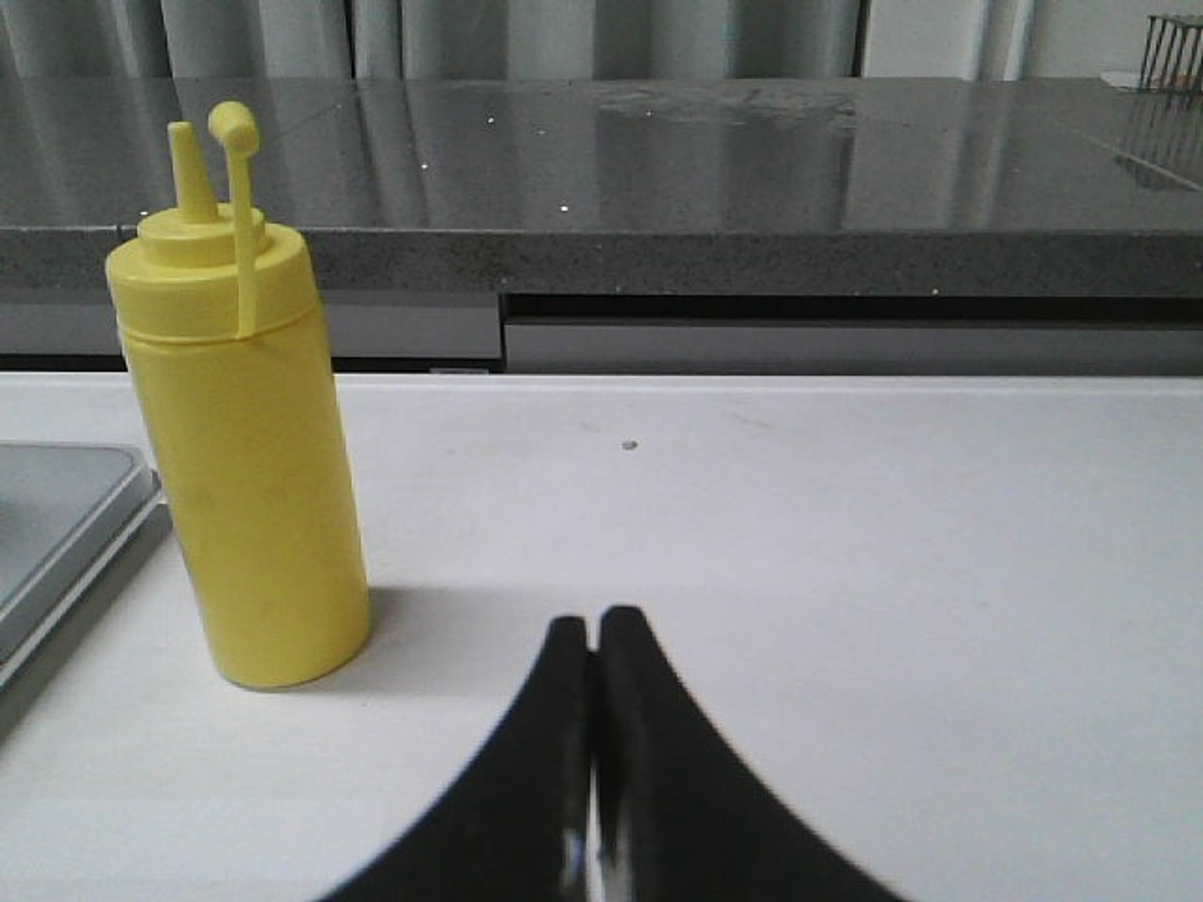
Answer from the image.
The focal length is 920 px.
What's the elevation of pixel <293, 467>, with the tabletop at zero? 0.092 m
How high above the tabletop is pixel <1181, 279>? 0.069 m
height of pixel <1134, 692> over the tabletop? 0.000 m
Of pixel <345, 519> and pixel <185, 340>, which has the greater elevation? pixel <185, 340>
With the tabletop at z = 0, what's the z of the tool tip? 0.167 m
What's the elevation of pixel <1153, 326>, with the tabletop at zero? 0.029 m
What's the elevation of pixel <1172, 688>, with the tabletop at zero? 0.000 m
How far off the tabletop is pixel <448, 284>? 0.064 m
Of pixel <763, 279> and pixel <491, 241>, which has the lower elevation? pixel <763, 279>
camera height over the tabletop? 0.251 m
